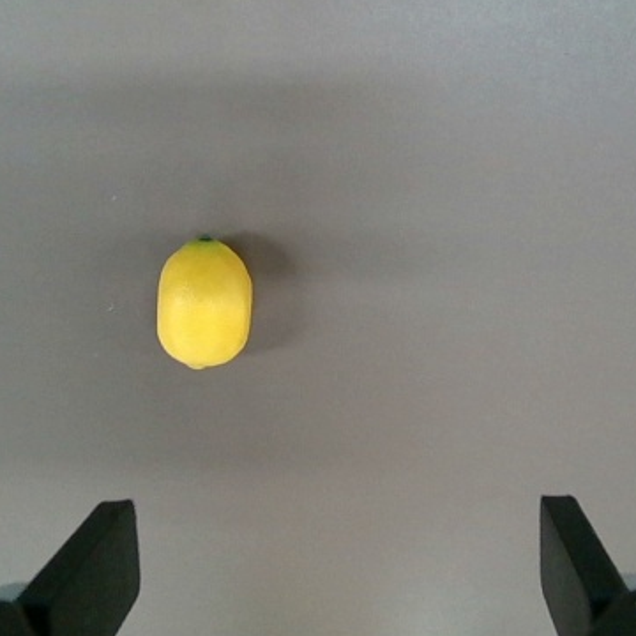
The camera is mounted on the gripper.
Determine the displacement, expressed in the gripper frame, that brings the fingertips to the lemon. [centimetres] Answer in JSON. Count left and down and forward as positive. Answer: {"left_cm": 9.9, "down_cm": -0.7, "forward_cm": 27.2}
